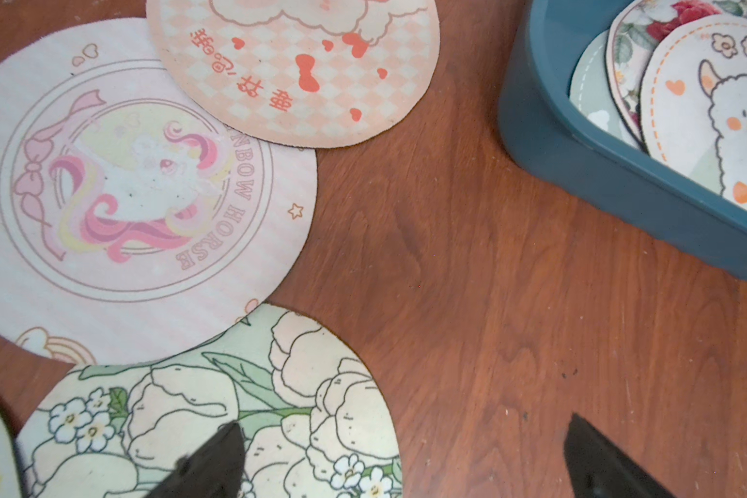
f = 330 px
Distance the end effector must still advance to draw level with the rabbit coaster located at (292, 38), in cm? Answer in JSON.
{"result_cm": 17.1}
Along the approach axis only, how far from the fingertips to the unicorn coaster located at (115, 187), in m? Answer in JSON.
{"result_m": 0.100}
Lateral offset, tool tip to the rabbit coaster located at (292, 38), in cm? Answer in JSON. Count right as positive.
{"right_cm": -7.1}
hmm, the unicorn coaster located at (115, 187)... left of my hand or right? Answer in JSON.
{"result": "left"}
